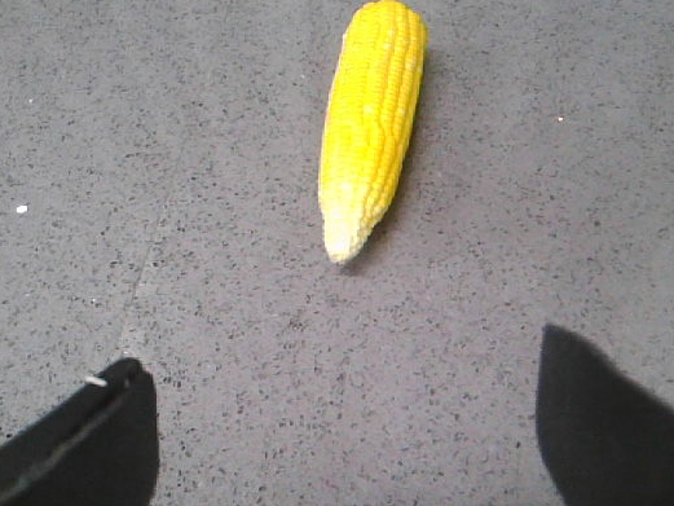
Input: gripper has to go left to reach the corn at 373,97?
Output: no
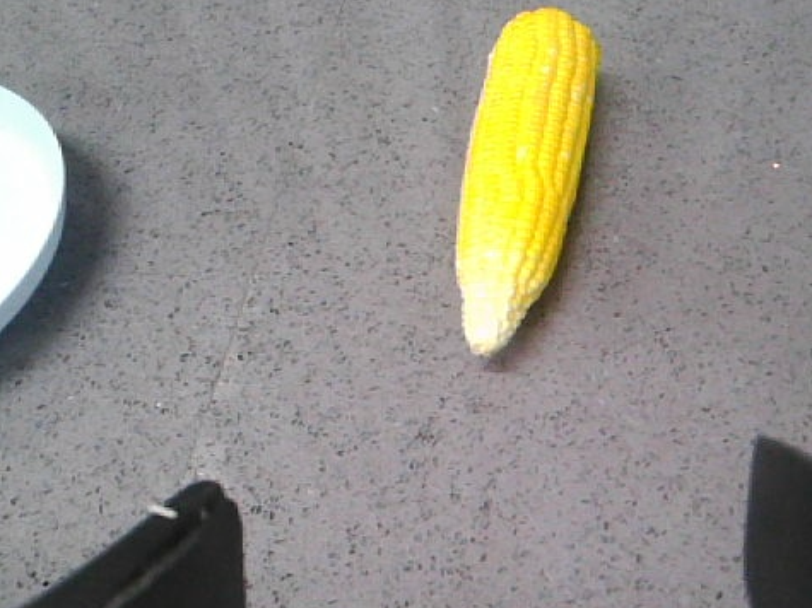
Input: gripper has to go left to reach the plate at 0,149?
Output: yes
